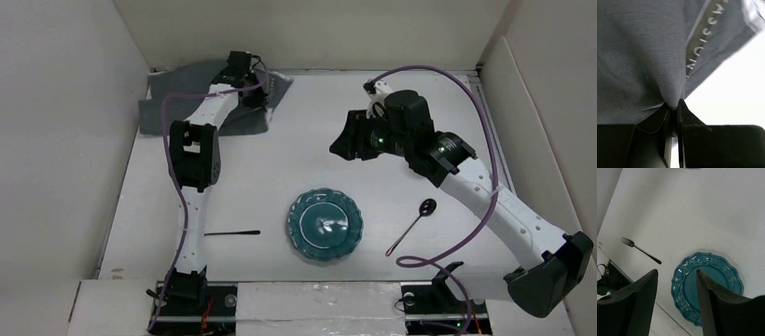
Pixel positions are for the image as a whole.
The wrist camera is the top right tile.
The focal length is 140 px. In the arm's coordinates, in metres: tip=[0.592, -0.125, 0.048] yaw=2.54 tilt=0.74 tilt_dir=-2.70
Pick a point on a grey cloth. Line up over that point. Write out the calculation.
Grey cloth: at (631, 59)
Going straight down, the gripper lands at: (670, 96)
Gap right in the picture ≈ -0.040 m
Gap up in the picture ≈ 0.044 m
Picture right, in the arm's axes = (cos(yaw), sin(yaw)) = (cos(2.54), sin(2.54)) = (-0.824, 0.566)
Picture up, in the arm's axes = (-sin(yaw), cos(yaw)) = (-0.566, -0.824)
Move = gap right * picture right + gap up * picture up = -0.040 * (-0.824, 0.566) + 0.044 * (-0.566, -0.824) = (0.008, -0.059) m
Goal = tip + move = (0.592, -0.125) + (0.008, -0.059) = (0.600, -0.184) m
Distance to move = sqrt(0.008^2 + (-0.059)^2) = 0.060 m
Lined up before moving (within 0.02 m)? 0.060 >= 0.02, so no
